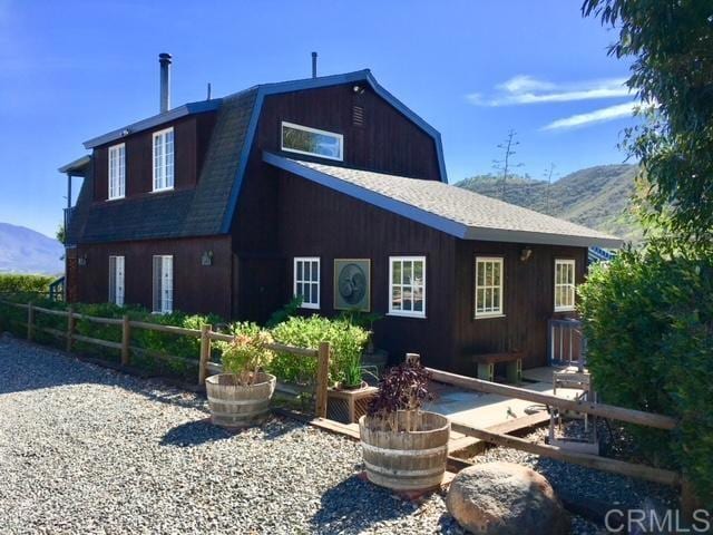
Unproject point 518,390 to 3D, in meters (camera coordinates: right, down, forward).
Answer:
(1.35, 1.03, 4.58)

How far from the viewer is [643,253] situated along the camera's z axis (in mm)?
4969

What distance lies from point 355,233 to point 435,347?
264cm

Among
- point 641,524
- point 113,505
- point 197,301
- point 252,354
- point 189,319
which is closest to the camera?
point 641,524

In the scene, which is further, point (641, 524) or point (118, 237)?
point (118, 237)

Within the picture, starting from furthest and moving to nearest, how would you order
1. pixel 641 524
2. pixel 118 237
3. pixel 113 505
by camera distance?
pixel 118 237 → pixel 113 505 → pixel 641 524

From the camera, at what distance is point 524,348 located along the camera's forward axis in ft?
33.4

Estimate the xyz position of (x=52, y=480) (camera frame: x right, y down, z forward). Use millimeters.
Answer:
(-2652, 1864, 4797)

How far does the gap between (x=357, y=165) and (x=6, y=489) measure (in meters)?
10.5

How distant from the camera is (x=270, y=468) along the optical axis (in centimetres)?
497

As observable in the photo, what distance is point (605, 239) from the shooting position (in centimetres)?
1116

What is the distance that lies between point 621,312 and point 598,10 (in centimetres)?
310

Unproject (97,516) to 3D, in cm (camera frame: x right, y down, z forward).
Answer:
(-192, 185, 407)

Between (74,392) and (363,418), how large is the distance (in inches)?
222

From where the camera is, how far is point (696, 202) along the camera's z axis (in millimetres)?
5535

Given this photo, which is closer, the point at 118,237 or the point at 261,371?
the point at 261,371

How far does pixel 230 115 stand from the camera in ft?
40.2

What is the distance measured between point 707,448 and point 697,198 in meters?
3.21

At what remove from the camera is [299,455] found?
5305mm

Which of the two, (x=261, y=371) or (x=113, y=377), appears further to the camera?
(x=113, y=377)

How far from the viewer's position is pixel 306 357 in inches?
262

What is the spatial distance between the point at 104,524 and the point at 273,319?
7024 millimetres

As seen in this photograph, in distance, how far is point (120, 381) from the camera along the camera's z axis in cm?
900
